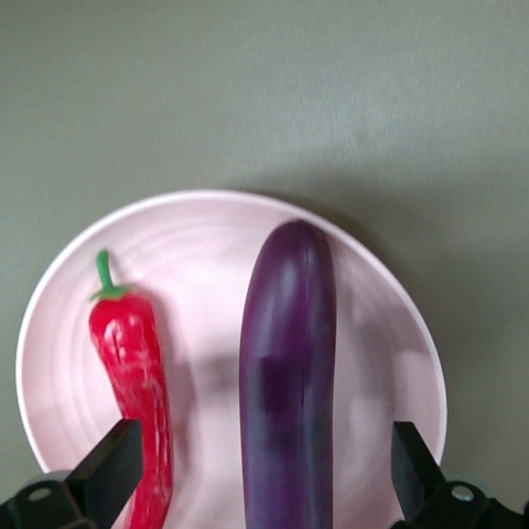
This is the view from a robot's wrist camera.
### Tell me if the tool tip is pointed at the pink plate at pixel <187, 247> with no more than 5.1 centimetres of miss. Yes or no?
no

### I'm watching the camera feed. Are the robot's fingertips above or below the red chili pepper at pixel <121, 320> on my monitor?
below

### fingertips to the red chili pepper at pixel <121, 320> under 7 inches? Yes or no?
yes

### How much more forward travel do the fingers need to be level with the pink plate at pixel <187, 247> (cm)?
~3.3 centimetres

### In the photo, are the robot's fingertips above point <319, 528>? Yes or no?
yes

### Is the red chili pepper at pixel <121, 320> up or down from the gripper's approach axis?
up

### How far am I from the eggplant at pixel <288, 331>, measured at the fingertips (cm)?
~4.0 centimetres

